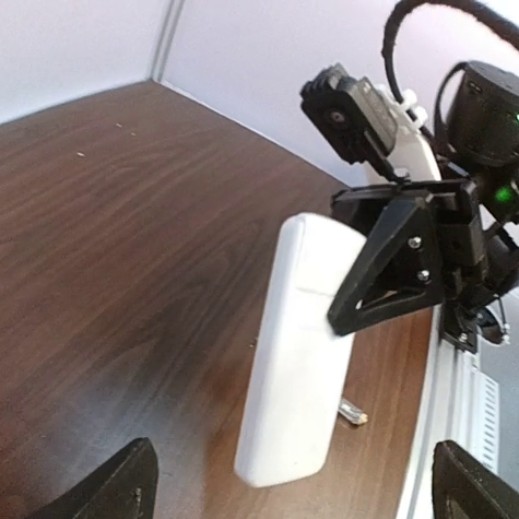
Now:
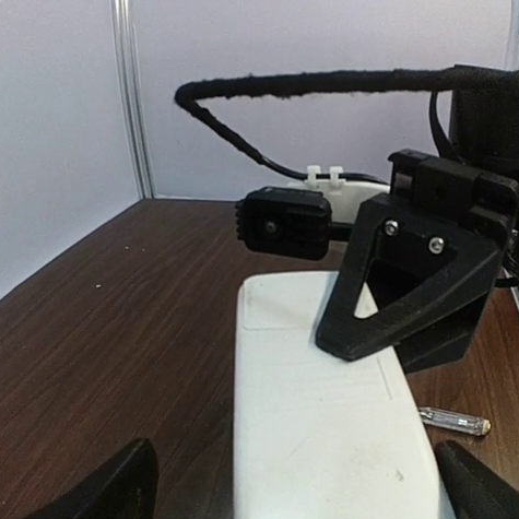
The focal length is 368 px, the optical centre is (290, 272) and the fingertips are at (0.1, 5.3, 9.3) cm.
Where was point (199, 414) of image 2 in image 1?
[135, 315]
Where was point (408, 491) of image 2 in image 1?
[313, 460]
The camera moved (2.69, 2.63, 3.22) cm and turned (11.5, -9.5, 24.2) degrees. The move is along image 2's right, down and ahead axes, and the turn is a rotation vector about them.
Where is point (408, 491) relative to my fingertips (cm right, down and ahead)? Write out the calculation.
Same point in image 1: (313, 460)
Lens distortion: too large to triangulate
Depth ≈ 7.3 cm
Right of the camera ≈ 2.8 cm
Down from the camera ≈ 5.1 cm
Offset = (right, down, depth) − fingertips = (2.8, 5.1, 7.3) − (0.1, 5.3, 9.3) = (2.7, -0.2, -2.0) cm
Between the fingers? maybe
